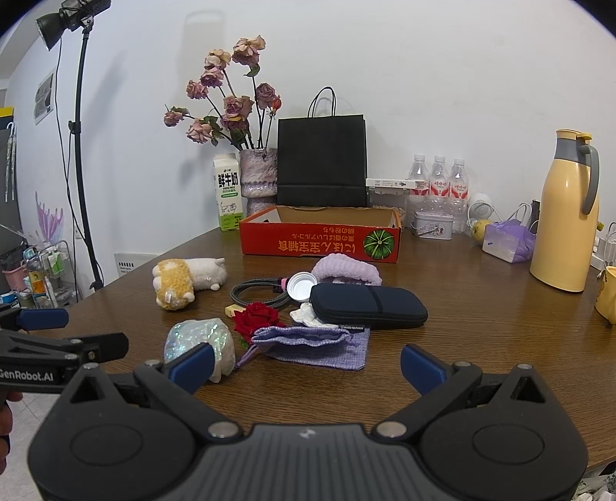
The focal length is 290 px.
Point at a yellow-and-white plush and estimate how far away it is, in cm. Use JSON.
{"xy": [176, 282], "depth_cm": 36.4}
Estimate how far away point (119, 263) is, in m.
1.259
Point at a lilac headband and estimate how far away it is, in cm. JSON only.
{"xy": [334, 265], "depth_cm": 40.1}
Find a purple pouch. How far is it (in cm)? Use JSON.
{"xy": [508, 241], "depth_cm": 53.4}
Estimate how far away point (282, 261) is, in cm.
56.5
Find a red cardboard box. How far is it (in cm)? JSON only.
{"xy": [360, 234], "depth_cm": 53.0}
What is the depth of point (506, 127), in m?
0.640
